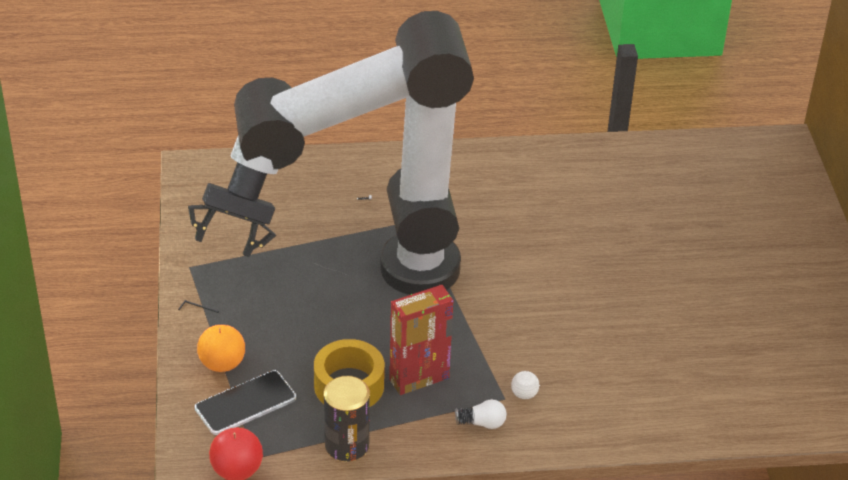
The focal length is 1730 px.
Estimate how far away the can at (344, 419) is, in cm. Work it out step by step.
Actual span ≈ 6.4 cm
Endpoints: (324, 419), (368, 419)
Span in pixels = 368 - 324 = 44 px
Distance from the camera = focal length · actual span / span in pixels = 1730 · 6.4 / 44 = 251.6 cm
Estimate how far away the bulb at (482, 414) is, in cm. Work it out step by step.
Actual span ≈ 7.5 cm
Endpoints: (455, 414), (505, 414)
Span in pixels = 505 - 455 = 50 px
Distance from the camera = focal length · actual span / span in pixels = 1730 · 7.5 / 50 = 259.5 cm
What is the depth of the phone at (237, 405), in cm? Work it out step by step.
Actual span ≈ 14.1 cm
Endpoints: (203, 420), (287, 384)
Span in pixels = √((287 - 203)² + (420 - 384)²) = 91 px
Distance from the camera = focal length · actual span / span in pixels = 1730 · 14.1 / 91 = 268.1 cm
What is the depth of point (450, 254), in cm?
284.0
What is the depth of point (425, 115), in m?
2.60
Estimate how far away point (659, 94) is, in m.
4.46
